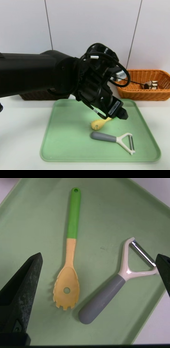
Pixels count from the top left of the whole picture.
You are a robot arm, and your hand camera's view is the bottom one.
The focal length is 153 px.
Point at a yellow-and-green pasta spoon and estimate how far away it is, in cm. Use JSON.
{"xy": [70, 255], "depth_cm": 21.6}
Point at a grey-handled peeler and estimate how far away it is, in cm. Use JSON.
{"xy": [112, 284], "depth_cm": 21.6}
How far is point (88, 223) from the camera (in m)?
0.23
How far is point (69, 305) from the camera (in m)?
0.22
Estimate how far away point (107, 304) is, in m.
0.22
